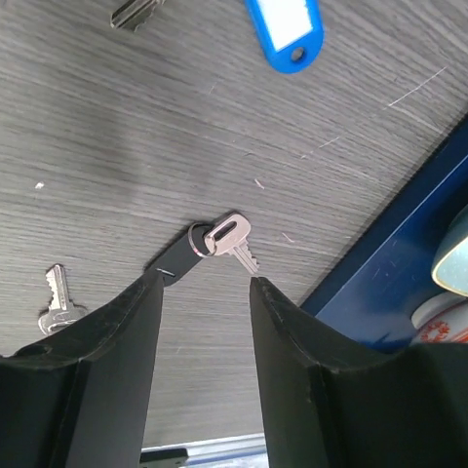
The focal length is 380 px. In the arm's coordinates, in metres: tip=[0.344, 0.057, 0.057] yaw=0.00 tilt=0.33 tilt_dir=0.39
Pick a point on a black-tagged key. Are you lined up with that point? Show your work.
Black-tagged key: at (177, 258)
Going straight down, the gripper lands at: (178, 212)
Offset right in the image ≈ -0.002 m
Offset up in the image ≈ -0.030 m
Image right, in the arm's axes = (cos(yaw), sin(yaw)) = (cos(0.00), sin(0.00)) = (1.000, 0.000)
Image up, in the arm's axes = (-sin(yaw), cos(yaw)) = (0.000, 1.000)
Move = offset right × image right + offset up × image up = -0.002 × (1.000, 0.000) + (-0.030) × (0.000, 1.000) = (-0.002, -0.030) m
Goal = tip + move = (0.344, 0.057) + (-0.002, -0.030) = (0.342, 0.027) m
Distance to move = √((-0.002)² + (-0.030)²) = 0.030 m
Lined up (within 0.02 m)? 0.030 ≥ 0.02, so no
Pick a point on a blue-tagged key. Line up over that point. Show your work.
Blue-tagged key: at (289, 24)
Going straight down, the gripper lands at: (178, 212)
Offset right in the image ≈ 0.042 m
Offset up in the image ≈ 0.079 m
Image right, in the arm's axes = (cos(yaw), sin(yaw)) = (cos(0.00), sin(0.00)) = (1.000, 0.000)
Image up, in the arm's axes = (-sin(yaw), cos(yaw)) = (0.000, 1.000)
Move = offset right × image right + offset up × image up = 0.042 × (1.000, 0.000) + 0.079 × (0.000, 1.000) = (0.042, 0.079) m
Goal = tip + move = (0.344, 0.057) + (0.042, 0.079) = (0.386, 0.136) m
Distance to move = √(0.042² + 0.079²) = 0.089 m
Lined up before moving (within 0.02 m)? 0.089 ≥ 0.02, so no
